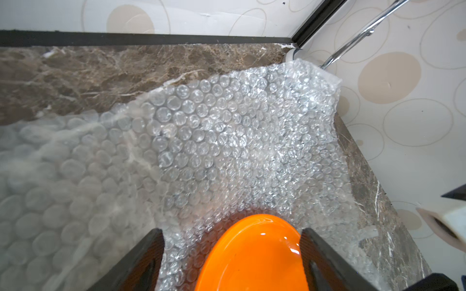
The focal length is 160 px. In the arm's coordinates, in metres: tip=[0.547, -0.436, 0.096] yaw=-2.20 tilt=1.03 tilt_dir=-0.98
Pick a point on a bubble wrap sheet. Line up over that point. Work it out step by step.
Bubble wrap sheet: at (219, 149)
Where the gripper would land: (192, 235)
Error right in the image ≈ 0.023 m
Error up in the image ≈ 0.086 m
Image right, in the arm's axes = (cos(yaw), sin(yaw)) = (cos(-2.20), sin(-2.20)) = (-0.589, -0.808)
Image up, in the arm's axes = (-sin(yaw), cos(yaw)) = (0.808, -0.589)
Move = error right · image right + error up · image up = 0.023 · (-0.589, -0.808) + 0.086 · (0.808, -0.589) = (0.056, -0.069) m
Goal = tip + move = (0.547, -0.436) + (0.056, -0.069) = (0.603, -0.505) m
Length of the move = √(0.056² + (-0.069)²) = 0.089 m
Lined up already (within 0.02 m)? 0.089 ≥ 0.02, so no
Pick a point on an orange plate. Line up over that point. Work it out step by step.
Orange plate: at (253, 261)
Where the gripper would land: (192, 235)
Error right in the image ≈ 0.063 m
Error up in the image ≈ -0.022 m
Image right, in the arm's axes = (cos(yaw), sin(yaw)) = (cos(-2.20), sin(-2.20)) = (-0.589, -0.808)
Image up, in the arm's axes = (-sin(yaw), cos(yaw)) = (0.808, -0.589)
Move = error right · image right + error up · image up = 0.063 · (-0.589, -0.808) + (-0.022) · (0.808, -0.589) = (-0.055, -0.038) m
Goal = tip + move = (0.547, -0.436) + (-0.055, -0.038) = (0.492, -0.474) m
Length of the move = √((-0.055)² + (-0.038)²) = 0.067 m
Lined up already (within 0.02 m)? 0.067 ≥ 0.02, so no
